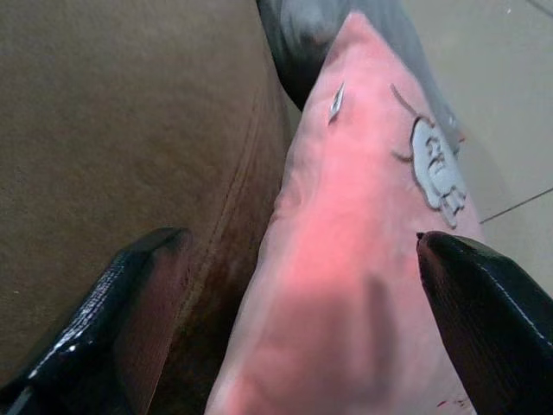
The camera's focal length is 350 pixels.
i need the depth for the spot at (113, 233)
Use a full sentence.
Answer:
The camera sees the spot at (113, 233) at a depth of 15.6cm.
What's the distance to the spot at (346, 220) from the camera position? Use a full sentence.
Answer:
In camera coordinates, the spot at (346, 220) has a depth of 17.7cm.
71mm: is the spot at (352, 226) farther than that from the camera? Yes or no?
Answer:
yes
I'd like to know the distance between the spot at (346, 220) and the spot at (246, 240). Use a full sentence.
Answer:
The segment joining the spot at (346, 220) and the spot at (246, 240) has a length of 6.5cm.
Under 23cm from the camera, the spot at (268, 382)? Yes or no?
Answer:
yes
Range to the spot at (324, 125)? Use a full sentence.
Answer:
Looking through the camera, the spot at (324, 125) is about 21.2cm away.
